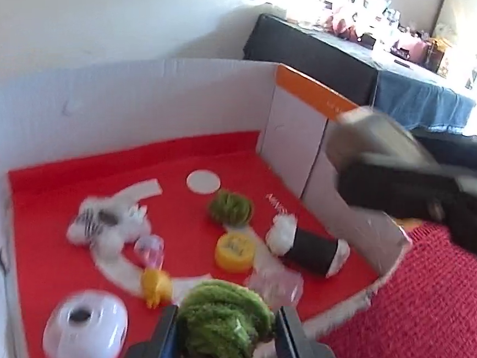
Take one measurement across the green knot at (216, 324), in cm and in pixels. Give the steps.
True size ~ 3.1 cm
Opposite edges: (179, 311), (261, 341)
Size in pixels = sqrt((261 - 179)**2 + (341 - 311)**2) = 87 px
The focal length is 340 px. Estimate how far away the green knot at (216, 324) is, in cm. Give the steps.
Depth = focal length * true size / size in pixels = 340 * 3.1 / 87 = 12.1 cm
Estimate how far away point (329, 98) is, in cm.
27.5
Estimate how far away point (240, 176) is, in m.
0.343
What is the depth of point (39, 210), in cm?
25.9
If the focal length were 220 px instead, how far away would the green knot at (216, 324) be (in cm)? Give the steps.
Depth = focal length * true size / size in pixels = 220 * 3.1 / 87 = 7.8 cm
